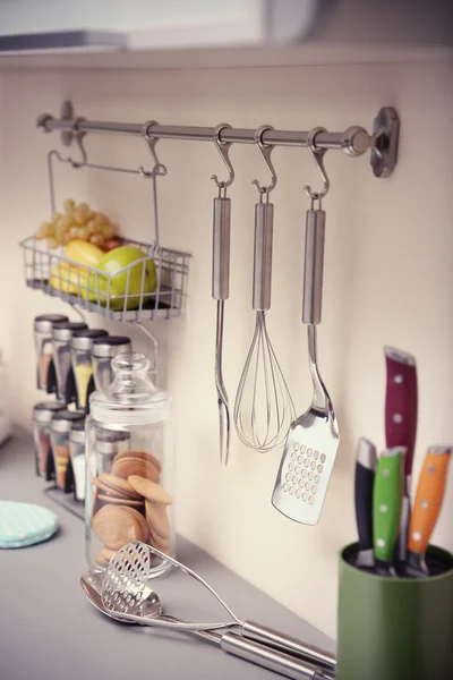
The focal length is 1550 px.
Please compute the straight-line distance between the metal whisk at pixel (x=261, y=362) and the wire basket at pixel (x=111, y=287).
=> 0.7 ft
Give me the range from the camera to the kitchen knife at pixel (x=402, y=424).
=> 4.1 ft
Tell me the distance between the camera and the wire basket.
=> 5.5 ft
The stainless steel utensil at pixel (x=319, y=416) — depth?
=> 4.8 ft
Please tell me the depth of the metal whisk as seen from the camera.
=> 5.2 ft
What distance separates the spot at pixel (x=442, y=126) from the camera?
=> 4.3 ft
